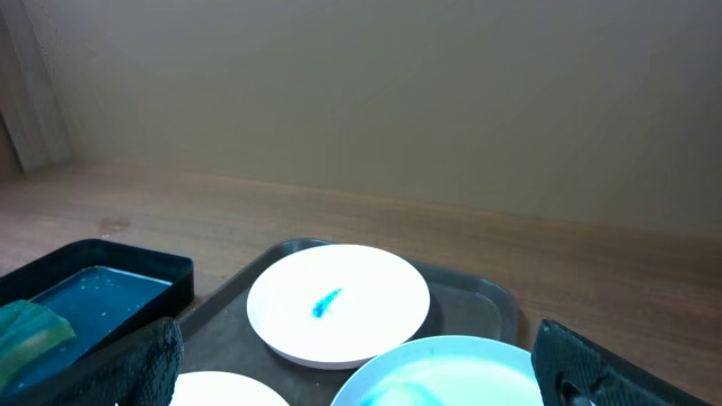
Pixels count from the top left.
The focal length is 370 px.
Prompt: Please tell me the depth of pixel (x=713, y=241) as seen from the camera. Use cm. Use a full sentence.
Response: The camera sees pixel (x=713, y=241) at a depth of 49.5cm.

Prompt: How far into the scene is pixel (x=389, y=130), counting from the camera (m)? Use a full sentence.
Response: The range from the camera to pixel (x=389, y=130) is 0.606m.

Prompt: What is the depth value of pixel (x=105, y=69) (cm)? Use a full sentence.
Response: Measured from the camera, pixel (x=105, y=69) is 77.5cm away.

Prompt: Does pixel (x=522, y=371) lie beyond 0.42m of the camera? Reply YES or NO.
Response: NO.

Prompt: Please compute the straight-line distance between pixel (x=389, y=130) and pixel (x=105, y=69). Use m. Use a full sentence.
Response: Pixel (x=389, y=130) and pixel (x=105, y=69) sit about 0.637m from each other.

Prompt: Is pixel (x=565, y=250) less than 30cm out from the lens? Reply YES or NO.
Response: NO.

